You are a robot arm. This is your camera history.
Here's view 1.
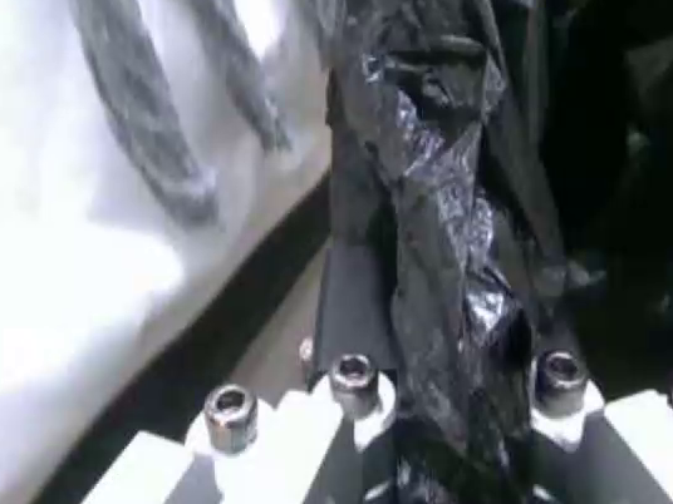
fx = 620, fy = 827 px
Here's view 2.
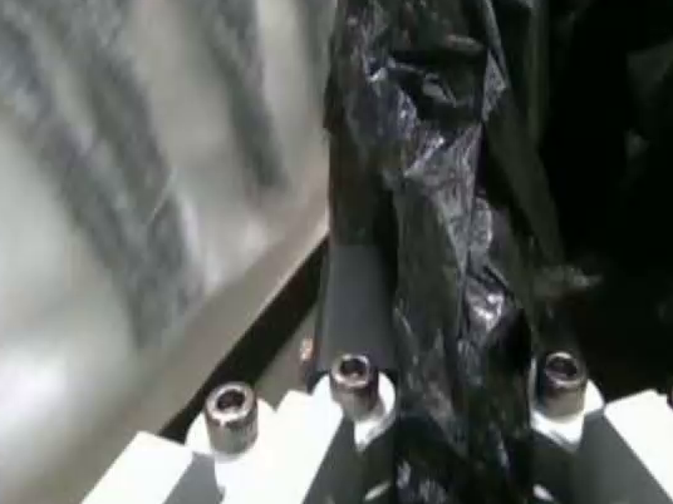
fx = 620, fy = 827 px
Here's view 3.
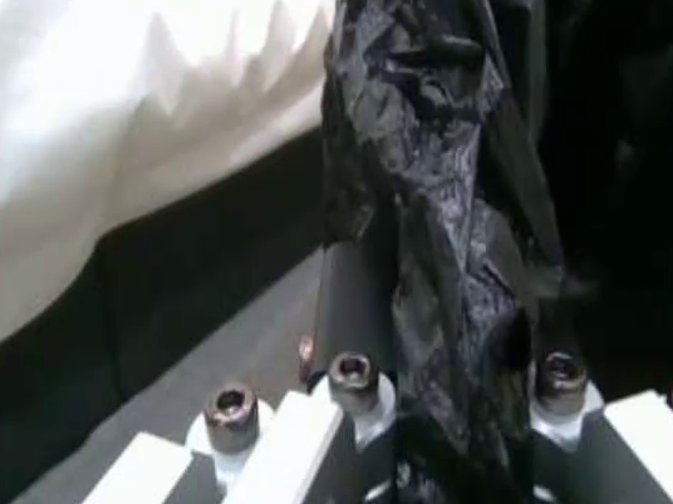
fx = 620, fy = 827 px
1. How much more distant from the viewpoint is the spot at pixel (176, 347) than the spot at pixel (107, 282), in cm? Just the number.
6.8
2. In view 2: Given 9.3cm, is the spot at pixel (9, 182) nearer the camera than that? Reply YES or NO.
NO
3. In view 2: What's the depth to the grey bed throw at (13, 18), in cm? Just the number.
16.3
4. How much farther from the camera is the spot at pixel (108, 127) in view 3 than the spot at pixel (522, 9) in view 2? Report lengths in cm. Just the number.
16.9
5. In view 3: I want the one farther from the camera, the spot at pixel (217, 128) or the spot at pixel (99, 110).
spot at pixel (217, 128)
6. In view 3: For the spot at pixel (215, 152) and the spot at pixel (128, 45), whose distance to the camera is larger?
spot at pixel (215, 152)
